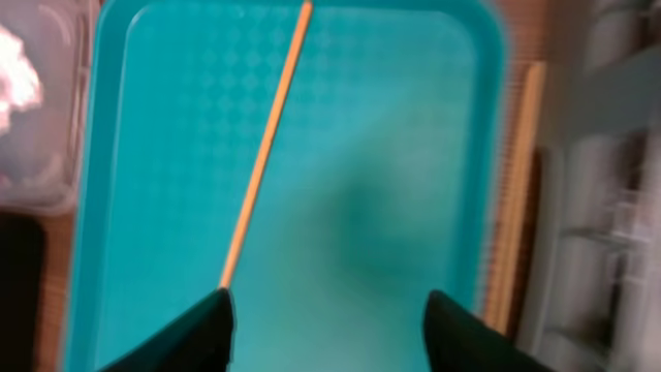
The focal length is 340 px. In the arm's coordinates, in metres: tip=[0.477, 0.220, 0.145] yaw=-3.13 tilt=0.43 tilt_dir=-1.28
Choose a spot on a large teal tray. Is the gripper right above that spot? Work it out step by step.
Large teal tray: pixel (368, 237)
Going straight down, the gripper lands at: (354, 230)
Error right in the image ≈ 0.010 m
Error up in the image ≈ -0.004 m
Image right, in the arm's axes = (cos(yaw), sin(yaw)) = (cos(-3.13), sin(-3.13)) = (-1.000, -0.012)
Image up, in the arm's axes = (-sin(yaw), cos(yaw)) = (0.012, -1.000)
Move = error right × image right + error up × image up = 0.010 × (-1.000, -0.012) + (-0.004) × (0.012, -1.000) = (-0.010, 0.004) m
Target = tip + move = (0.477, 0.220) + (-0.010, 0.004) = (0.467, 0.224) m
Distance to move = √((-0.010)² + 0.004²) = 0.011 m
Lined up (within 0.02 m)? 0.011 < 0.02, so yes
